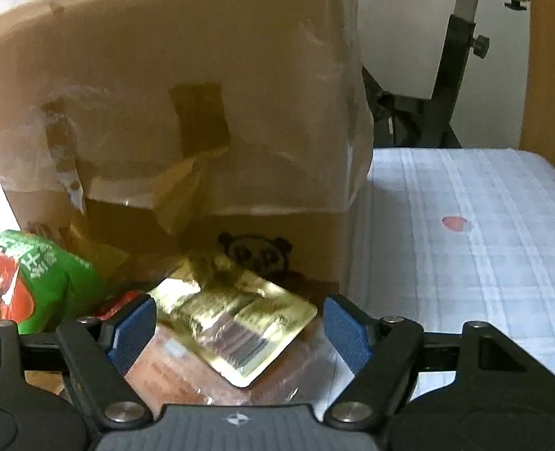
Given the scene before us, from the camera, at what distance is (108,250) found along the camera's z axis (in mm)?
230

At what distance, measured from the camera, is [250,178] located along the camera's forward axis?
0.625ft

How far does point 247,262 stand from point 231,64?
0.115 m

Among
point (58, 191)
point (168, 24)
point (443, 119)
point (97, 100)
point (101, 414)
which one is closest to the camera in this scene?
point (101, 414)

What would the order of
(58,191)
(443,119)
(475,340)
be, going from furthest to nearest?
(443,119) > (58,191) > (475,340)

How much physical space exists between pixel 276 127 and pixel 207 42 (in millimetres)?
50

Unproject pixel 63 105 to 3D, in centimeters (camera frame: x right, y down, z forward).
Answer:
(-12.4, -7.0, 19.3)

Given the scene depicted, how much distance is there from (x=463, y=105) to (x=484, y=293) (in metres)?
0.999

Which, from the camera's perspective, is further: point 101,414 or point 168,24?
point 168,24

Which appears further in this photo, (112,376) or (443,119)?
(443,119)

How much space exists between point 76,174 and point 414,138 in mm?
919

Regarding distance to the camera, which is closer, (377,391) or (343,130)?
(377,391)

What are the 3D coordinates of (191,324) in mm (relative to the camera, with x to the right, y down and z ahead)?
(-43, 51, 190)

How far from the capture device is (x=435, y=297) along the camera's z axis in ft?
0.812

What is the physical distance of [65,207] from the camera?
24.5cm

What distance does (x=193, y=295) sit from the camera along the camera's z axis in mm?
204

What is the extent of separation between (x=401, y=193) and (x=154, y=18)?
28.1cm

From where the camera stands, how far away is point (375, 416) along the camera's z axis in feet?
0.190

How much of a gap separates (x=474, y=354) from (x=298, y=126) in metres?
0.124

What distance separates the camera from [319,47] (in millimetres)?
146

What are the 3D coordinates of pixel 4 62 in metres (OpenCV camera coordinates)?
(-0.172, -0.104, 0.185)

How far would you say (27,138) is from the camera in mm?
219

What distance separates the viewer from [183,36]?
0.153 m
